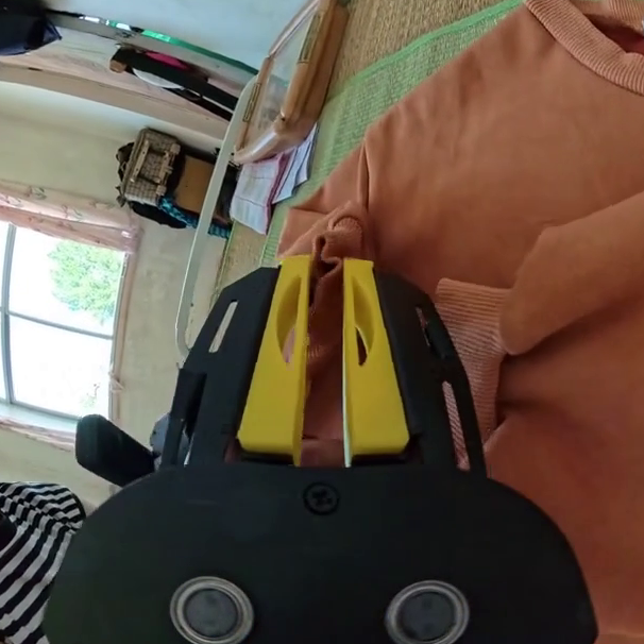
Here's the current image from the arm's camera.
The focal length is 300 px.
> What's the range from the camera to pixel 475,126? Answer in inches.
It's 6.5 in away.
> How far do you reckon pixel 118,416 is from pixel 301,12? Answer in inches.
Roughly 146.7 in in a straight line.
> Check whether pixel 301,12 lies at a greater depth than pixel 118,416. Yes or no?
no
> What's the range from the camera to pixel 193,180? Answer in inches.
The camera is 74.4 in from pixel 193,180.
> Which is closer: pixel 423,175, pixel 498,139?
That would be pixel 498,139.
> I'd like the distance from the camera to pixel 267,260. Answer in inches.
Its depth is about 20.6 in.
